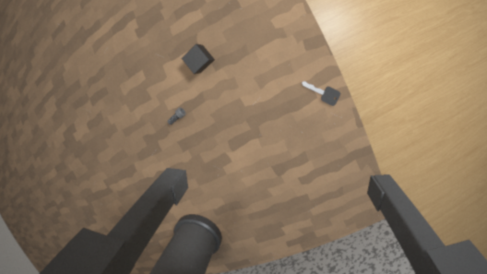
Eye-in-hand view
Aiming the tool tip at the cube @ 197,58 without moving forward requires eleven centimetres to the left and six centimetres up.
Aiming the tool tip at the key @ 326,93 without moving forward requires six centimetres to the right and one centimetre up.
Aiming the tool tip at the spot at 267,237 without moving forward requires two centimetres to the left and twenty-four centimetres down.
Aiming the tool tip at the spot at 196,71 without moving forward requires eleven centimetres to the left and five centimetres up.
The camera sees the cube @ 197,58 at a depth of thirty-one centimetres.
To bring the tool in line with the bolt @ 176,115, nudge it left.
The along-axis distance from the fingertips to the bolt @ 176,115 works out to twenty-two centimetres.
The gap from the gripper tips to the spot at 269,168 is around twenty-five centimetres.
